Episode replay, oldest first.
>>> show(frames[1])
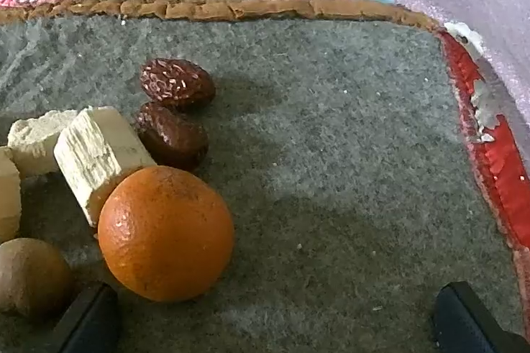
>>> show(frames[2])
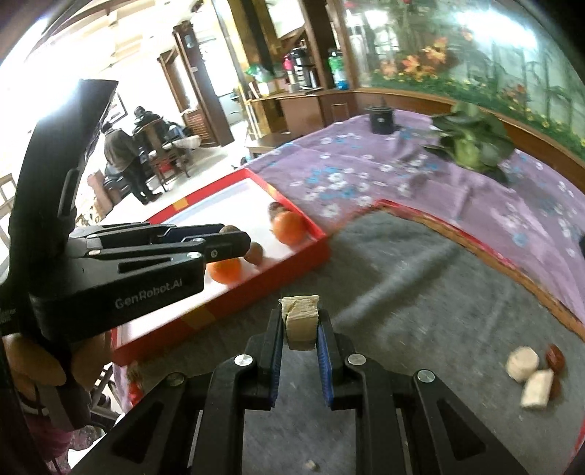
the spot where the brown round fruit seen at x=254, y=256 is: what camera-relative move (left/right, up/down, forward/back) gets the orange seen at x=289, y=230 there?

1.4 inches to the left, 1.0 inches down, 0.0 inches back

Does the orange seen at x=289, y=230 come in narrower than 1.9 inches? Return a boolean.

true

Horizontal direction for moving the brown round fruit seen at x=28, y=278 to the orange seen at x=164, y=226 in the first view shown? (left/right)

right

